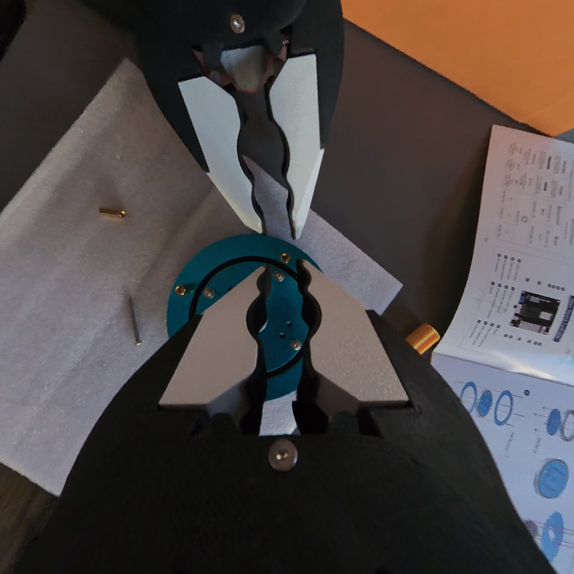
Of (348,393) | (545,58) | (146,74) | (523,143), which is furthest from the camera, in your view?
(523,143)

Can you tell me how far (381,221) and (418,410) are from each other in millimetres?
174

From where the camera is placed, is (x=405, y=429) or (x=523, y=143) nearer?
(x=405, y=429)

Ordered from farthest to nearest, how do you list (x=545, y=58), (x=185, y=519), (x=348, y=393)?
1. (x=545, y=58)
2. (x=348, y=393)
3. (x=185, y=519)

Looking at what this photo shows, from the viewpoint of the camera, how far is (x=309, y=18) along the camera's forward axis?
0.107m

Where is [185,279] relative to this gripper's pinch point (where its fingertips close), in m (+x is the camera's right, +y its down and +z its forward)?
(-0.070, 0.008, 0.017)

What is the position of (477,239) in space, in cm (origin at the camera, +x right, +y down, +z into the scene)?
(15.6, -3.9, 19.7)

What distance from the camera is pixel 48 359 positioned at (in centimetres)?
18.7

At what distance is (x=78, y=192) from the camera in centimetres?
18.3

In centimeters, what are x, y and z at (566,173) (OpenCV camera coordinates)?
(23.9, -9.7, 20.6)

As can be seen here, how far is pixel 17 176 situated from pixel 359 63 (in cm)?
28.2

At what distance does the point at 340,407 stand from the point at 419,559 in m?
0.031

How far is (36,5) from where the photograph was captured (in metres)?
0.179

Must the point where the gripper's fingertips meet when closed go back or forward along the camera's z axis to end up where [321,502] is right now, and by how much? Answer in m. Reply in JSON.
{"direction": "back", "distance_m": 0.109}

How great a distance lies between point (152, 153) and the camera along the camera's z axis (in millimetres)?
186

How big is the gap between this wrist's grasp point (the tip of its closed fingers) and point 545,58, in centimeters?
22.4

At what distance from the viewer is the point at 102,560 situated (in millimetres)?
38

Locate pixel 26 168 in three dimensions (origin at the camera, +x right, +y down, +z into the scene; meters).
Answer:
(-0.197, -0.090, 0.182)

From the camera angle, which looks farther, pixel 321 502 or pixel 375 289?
pixel 375 289

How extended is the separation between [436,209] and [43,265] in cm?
31.9

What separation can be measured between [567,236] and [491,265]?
72mm

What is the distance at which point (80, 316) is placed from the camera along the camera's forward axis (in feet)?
0.614

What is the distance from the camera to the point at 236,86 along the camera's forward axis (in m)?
0.143

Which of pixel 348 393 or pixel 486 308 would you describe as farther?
pixel 486 308

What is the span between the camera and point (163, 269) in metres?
0.191

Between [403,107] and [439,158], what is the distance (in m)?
0.052

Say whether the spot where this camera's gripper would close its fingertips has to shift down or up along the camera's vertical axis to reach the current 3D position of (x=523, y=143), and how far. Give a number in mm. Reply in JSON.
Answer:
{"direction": "up", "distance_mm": 110}
